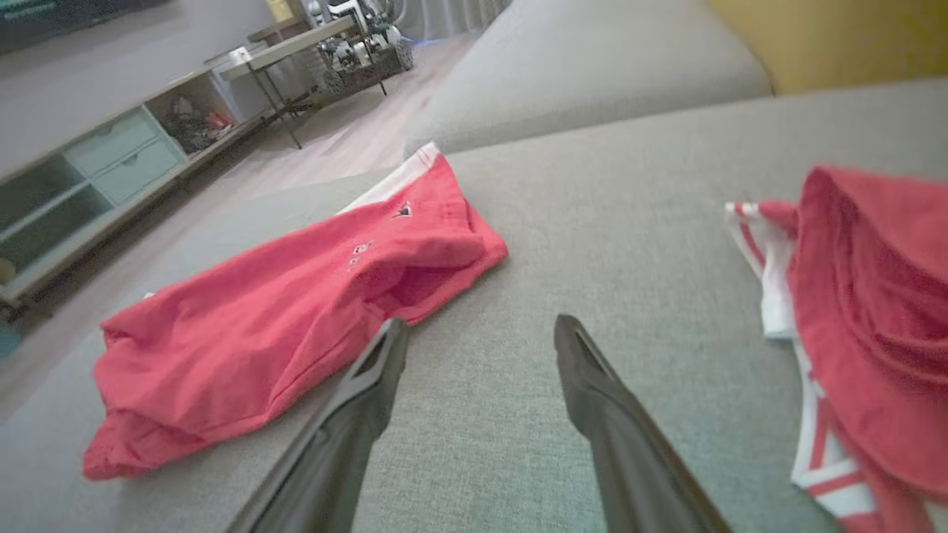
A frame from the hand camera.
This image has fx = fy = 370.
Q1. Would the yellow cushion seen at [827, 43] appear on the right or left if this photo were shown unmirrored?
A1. Right

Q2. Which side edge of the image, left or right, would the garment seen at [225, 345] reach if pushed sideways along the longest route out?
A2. Right

